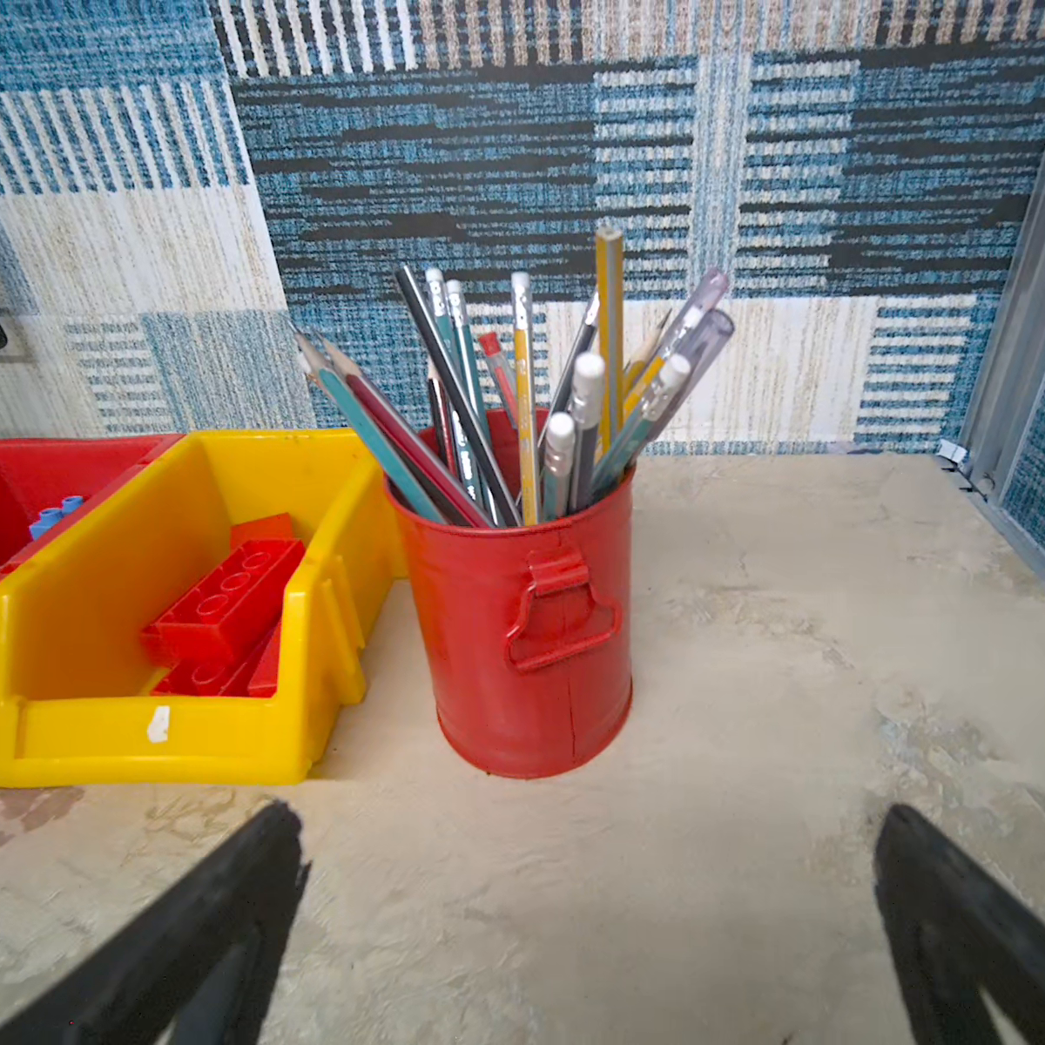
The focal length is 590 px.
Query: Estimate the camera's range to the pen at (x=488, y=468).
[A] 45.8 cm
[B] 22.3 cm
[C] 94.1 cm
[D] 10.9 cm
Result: B
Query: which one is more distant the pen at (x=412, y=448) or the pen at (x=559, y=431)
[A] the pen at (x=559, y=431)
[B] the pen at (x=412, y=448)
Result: B
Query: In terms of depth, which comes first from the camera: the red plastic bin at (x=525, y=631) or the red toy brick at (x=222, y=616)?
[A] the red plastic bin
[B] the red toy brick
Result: A
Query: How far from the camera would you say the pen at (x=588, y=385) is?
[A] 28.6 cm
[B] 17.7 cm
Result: B
